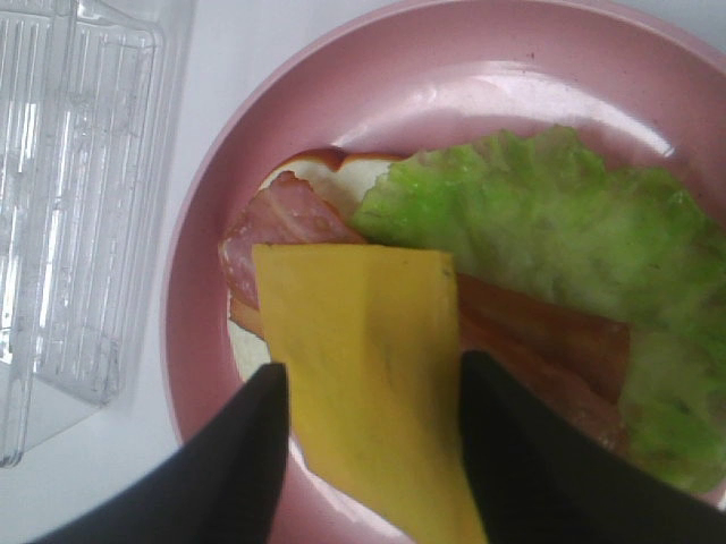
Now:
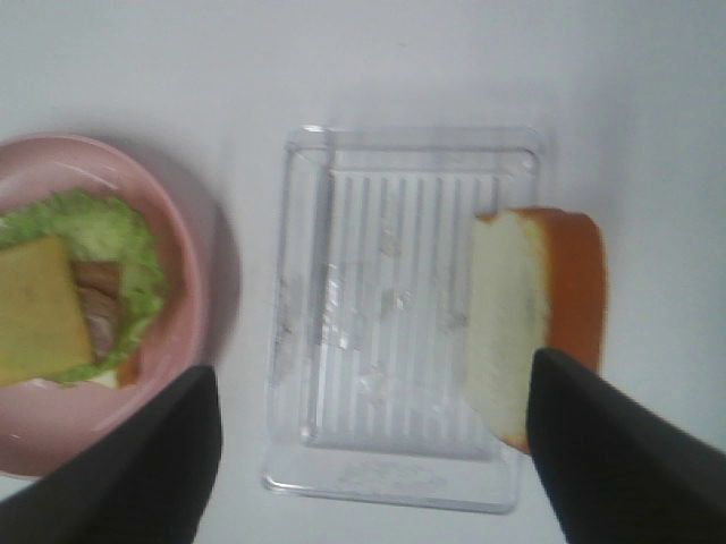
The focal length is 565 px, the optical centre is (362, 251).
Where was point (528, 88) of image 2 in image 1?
out of view
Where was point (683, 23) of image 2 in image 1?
out of view
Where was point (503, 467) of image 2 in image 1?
out of view
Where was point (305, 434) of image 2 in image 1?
out of view
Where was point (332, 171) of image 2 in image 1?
out of view
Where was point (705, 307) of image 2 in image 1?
out of view
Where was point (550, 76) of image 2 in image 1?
out of view
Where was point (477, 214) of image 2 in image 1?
out of view
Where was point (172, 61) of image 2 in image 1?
out of view
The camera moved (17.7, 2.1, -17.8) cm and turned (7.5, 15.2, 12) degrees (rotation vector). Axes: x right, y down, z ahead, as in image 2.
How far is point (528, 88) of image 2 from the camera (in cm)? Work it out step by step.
Same point in image 1: out of view, so can't triangulate
Depth by eye ~ 33.0 cm
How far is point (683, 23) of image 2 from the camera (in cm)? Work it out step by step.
Same point in image 1: out of view, so can't triangulate
Depth by eye ~ 31.8 cm
